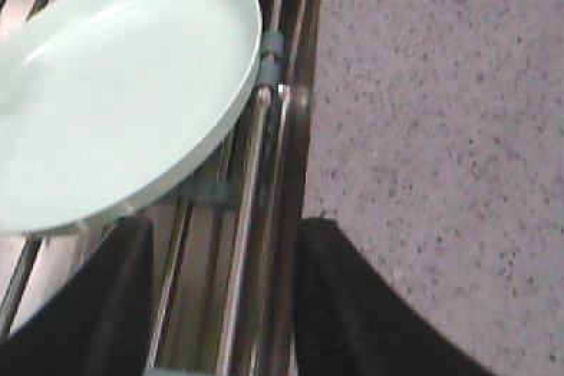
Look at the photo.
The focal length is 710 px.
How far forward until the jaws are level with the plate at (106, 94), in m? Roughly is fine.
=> 0.25
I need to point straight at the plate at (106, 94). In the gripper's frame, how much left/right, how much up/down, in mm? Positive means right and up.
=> -61, -68
